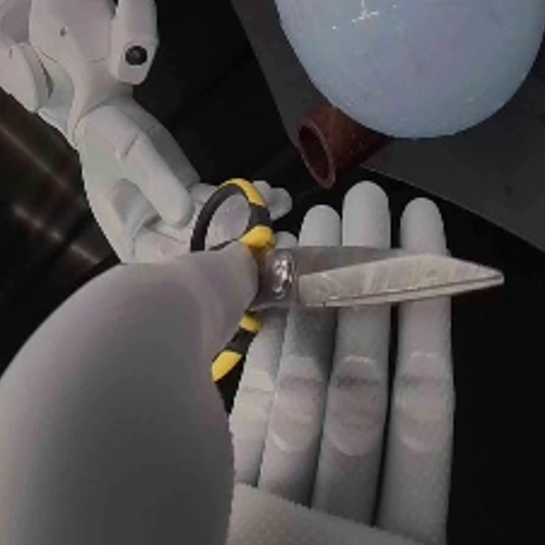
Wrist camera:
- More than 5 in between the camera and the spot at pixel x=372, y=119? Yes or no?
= yes
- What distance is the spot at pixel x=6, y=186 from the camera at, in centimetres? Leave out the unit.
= 90.2
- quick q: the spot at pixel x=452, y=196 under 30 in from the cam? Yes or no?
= yes
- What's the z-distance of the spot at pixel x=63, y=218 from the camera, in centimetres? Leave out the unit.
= 103.7
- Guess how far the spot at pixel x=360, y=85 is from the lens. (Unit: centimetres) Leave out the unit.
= 17.1
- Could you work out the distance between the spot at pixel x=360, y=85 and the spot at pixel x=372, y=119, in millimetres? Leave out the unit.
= 26
